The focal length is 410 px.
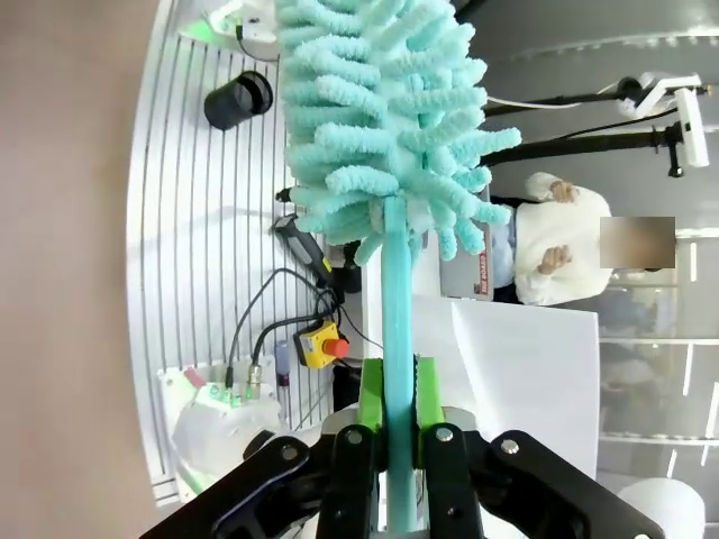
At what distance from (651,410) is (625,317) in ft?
2.353

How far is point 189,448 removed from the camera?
22.98 inches

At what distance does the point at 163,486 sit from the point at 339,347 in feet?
1.422

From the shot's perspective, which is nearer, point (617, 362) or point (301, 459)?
point (301, 459)

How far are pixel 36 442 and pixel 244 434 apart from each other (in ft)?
0.987

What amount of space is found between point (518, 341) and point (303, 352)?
0.426 m

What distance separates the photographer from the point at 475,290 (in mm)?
1033

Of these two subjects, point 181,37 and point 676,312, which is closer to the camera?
point 181,37

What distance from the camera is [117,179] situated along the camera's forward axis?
1.352ft

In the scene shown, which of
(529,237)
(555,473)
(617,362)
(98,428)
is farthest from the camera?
(617,362)

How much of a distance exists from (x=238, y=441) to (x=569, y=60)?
2.686m

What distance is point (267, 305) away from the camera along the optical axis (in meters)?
0.775

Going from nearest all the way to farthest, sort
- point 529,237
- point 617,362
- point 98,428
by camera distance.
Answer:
1. point 98,428
2. point 529,237
3. point 617,362

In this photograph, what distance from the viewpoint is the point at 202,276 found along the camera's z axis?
66.6 centimetres

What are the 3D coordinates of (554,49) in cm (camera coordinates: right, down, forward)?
(124.2, -144.6, 212.9)

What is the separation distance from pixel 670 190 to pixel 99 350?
108.22 inches

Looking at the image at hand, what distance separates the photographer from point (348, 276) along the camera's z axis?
2.996 feet

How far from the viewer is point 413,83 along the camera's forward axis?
0.408ft

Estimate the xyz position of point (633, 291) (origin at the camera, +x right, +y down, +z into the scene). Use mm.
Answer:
(1752, 103, 2218)

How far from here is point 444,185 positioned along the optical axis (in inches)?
4.72

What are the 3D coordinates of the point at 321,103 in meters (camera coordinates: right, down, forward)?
(-0.013, -0.057, 0.127)

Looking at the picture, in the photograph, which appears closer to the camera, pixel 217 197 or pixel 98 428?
pixel 98 428

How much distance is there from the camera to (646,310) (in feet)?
7.150
